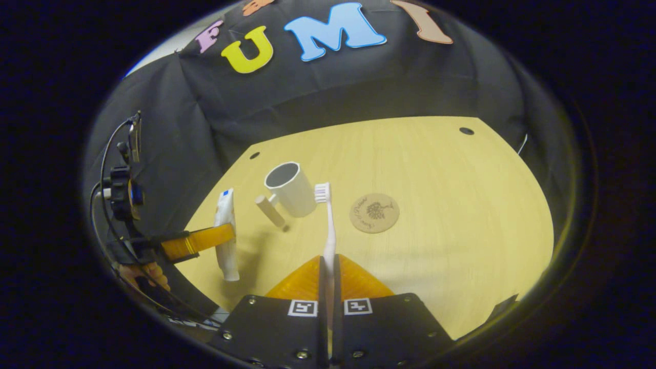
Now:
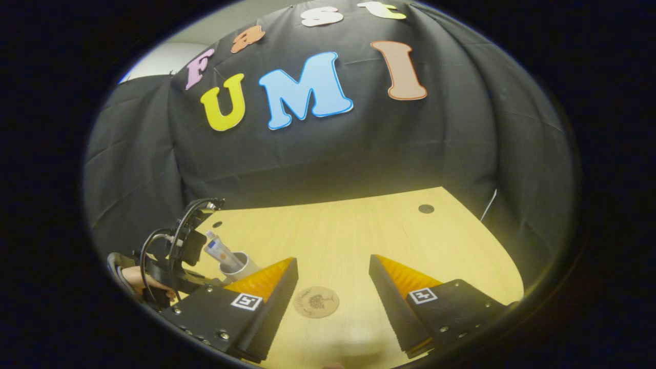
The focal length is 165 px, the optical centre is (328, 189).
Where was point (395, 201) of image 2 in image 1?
[435, 125]
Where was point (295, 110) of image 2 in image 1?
[329, 44]
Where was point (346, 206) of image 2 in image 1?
[388, 126]
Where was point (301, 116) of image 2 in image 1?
[335, 47]
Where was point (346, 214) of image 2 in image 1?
[389, 132]
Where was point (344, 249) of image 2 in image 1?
[393, 159]
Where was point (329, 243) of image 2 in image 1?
[378, 154]
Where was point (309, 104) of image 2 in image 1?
[342, 39]
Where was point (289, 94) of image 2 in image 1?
[319, 32]
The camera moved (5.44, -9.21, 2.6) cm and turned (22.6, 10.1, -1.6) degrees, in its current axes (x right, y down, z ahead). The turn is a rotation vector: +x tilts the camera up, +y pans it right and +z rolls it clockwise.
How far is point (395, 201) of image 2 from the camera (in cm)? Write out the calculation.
In image 1: (435, 125)
Lens distortion: too large to triangulate
Estimated depth ≈ 54.7 cm
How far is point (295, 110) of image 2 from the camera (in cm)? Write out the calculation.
In image 1: (329, 44)
Lens distortion: too large to triangulate
Estimated depth ≈ 54.1 cm
